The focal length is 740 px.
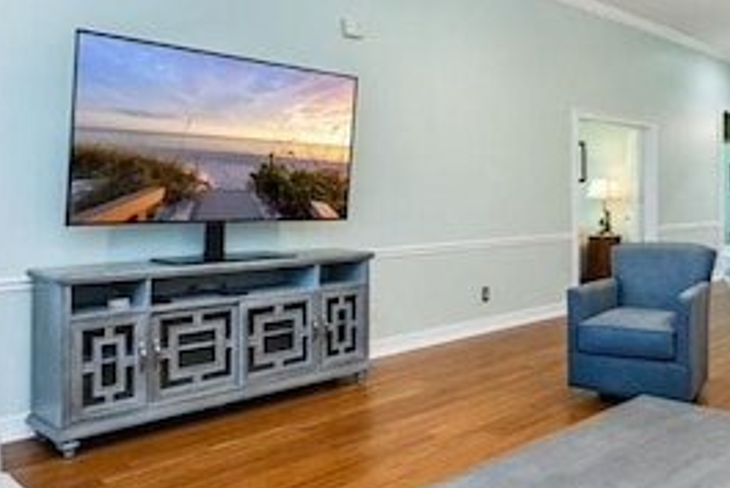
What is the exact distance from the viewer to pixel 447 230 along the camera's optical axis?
567cm

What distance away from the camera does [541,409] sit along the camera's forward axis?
391 centimetres

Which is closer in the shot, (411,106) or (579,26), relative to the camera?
(411,106)

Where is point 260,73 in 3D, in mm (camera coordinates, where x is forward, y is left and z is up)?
(4337, 540, 972)

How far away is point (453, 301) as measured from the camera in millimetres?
5762

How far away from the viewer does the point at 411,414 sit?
399cm

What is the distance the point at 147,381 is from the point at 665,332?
256 cm

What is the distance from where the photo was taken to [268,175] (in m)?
4.47

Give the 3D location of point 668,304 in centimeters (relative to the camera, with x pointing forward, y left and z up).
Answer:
(407, -177, -36)

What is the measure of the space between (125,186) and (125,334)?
2.40 feet

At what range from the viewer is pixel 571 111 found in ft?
21.3

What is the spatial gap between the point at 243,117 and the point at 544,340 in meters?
2.80

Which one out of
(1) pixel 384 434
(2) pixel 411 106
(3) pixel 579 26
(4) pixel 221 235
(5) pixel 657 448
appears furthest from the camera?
(3) pixel 579 26

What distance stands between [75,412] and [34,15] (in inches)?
74.1

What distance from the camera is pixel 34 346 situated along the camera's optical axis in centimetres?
401

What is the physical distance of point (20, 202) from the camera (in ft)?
13.1

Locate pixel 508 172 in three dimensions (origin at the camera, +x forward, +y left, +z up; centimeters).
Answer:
(605, -122, 61)

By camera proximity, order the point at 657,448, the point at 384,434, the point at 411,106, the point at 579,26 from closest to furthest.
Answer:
the point at 657,448, the point at 384,434, the point at 411,106, the point at 579,26

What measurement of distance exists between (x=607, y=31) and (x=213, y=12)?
13.2 feet

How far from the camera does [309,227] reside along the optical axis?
4926 millimetres

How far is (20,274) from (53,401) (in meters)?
0.64

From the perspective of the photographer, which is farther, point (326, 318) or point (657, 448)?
point (326, 318)

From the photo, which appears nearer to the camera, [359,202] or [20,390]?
[20,390]
